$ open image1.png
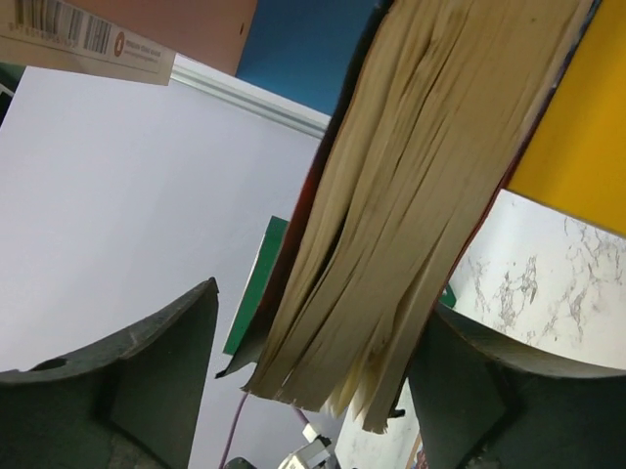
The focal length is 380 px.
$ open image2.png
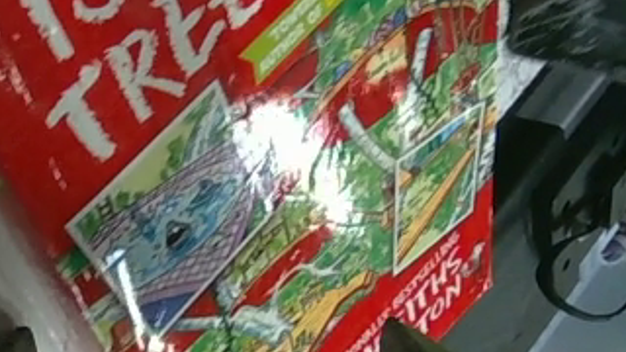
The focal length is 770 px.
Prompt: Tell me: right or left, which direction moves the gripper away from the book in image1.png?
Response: Left

